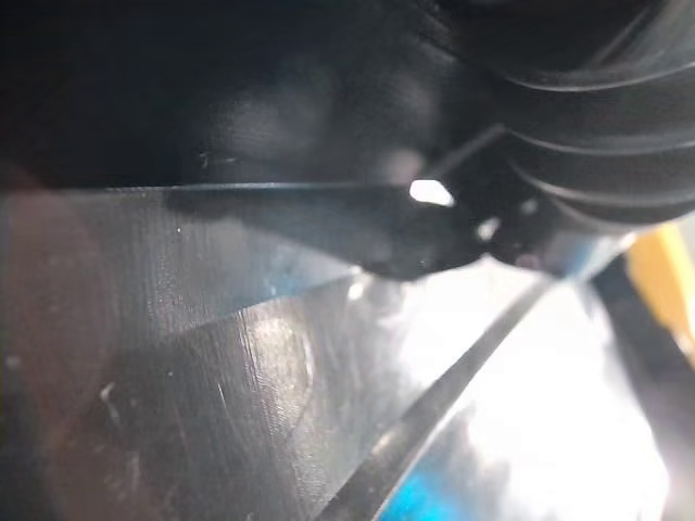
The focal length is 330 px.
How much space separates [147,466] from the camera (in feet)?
0.258

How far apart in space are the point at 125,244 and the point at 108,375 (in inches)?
1.30

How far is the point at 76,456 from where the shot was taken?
7.1cm

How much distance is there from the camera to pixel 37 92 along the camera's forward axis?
0.066m

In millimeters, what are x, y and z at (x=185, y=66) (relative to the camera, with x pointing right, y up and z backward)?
(-39, 46, -75)

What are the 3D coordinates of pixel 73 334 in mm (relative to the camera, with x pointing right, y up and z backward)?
(-66, -15, -77)

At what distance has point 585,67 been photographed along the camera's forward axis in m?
0.090

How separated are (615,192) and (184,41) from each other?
123mm

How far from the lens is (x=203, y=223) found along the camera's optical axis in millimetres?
99

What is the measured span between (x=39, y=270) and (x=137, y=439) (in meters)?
0.045

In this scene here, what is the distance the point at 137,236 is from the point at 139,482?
61mm

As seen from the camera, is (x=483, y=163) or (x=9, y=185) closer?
(x=9, y=185)

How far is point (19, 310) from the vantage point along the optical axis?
2.82 inches

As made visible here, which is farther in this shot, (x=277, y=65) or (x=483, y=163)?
(x=483, y=163)

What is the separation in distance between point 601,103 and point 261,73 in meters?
0.093

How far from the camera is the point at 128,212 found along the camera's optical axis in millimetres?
89

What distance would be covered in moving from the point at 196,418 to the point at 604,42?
5.73 inches

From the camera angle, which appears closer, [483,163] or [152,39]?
[152,39]

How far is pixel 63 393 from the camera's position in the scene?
73mm

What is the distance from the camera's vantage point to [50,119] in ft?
0.232

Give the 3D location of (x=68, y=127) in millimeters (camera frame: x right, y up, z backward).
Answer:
(-64, 32, -73)
